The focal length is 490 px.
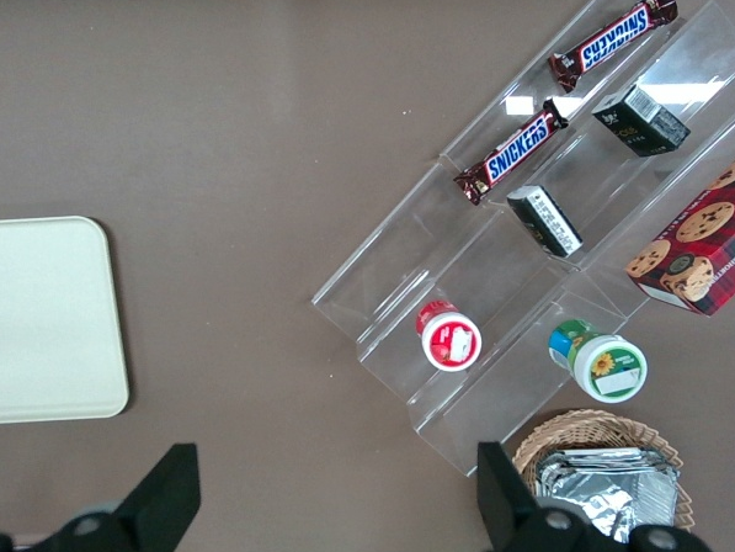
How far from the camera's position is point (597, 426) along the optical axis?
23.71 inches

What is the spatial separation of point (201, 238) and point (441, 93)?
0.338m

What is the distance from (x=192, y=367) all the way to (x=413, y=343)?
286 mm

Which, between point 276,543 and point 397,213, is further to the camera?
point 276,543

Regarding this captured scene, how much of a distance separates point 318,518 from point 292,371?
208 mm

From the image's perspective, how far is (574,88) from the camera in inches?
21.22

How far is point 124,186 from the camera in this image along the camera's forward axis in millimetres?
599

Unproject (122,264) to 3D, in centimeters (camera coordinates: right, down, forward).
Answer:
(-30.5, -1.5, 61.5)

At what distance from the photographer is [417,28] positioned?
0.563 meters

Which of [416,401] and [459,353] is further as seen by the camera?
[416,401]

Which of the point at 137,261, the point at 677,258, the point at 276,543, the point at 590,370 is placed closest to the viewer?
the point at 590,370

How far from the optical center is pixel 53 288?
620 mm

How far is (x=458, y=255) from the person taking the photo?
0.592 metres

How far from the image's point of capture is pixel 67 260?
24.13 inches

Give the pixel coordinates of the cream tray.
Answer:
(38, 319)

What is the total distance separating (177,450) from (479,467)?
81 millimetres

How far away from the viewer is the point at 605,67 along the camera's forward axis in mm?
539

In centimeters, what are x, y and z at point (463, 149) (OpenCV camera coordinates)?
(11.3, -14.8, 57.3)
